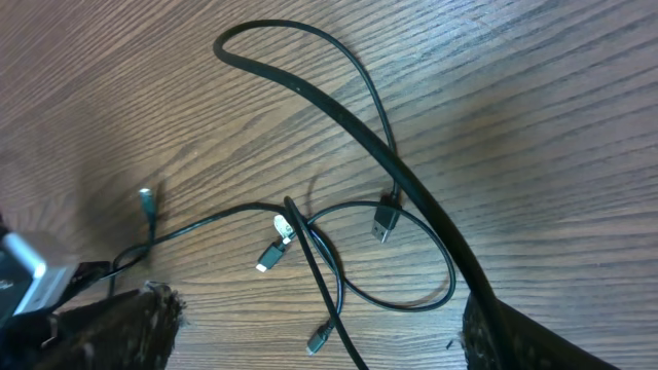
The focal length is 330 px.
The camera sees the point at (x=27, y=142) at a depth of 357 millimeters.
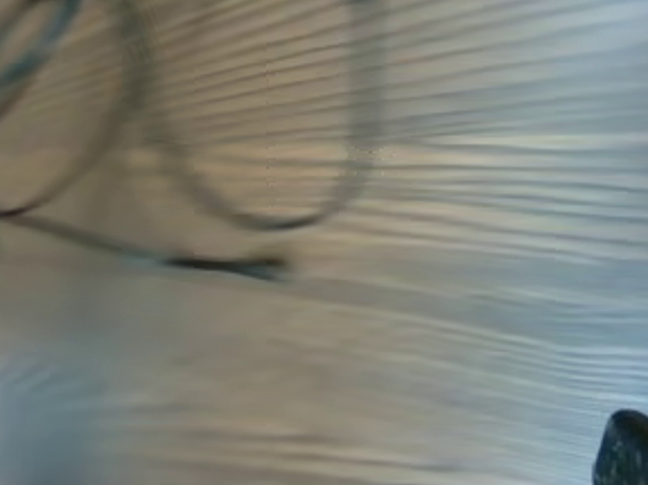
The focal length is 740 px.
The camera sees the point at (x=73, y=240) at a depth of 491 millimeters.
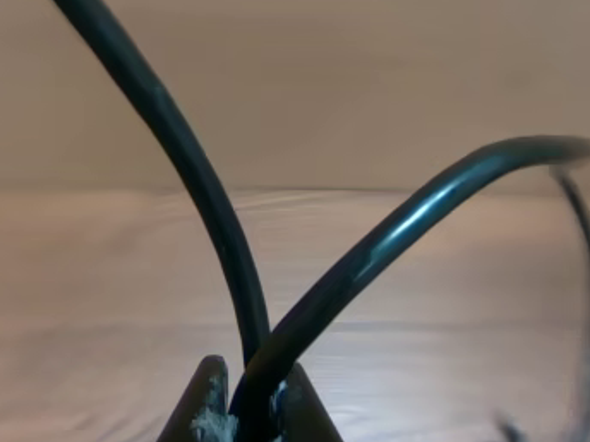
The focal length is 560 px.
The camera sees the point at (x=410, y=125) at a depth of 572 millimeters.
